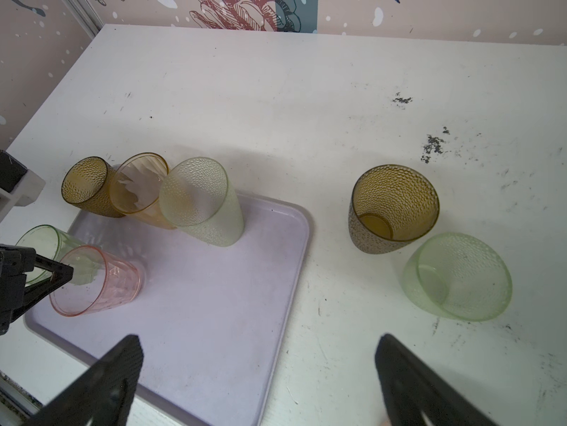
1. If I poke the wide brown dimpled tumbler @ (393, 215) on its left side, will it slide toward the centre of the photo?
no
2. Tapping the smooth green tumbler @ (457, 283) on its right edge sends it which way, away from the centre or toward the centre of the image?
toward the centre
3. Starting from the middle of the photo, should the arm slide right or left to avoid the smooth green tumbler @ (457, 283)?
left
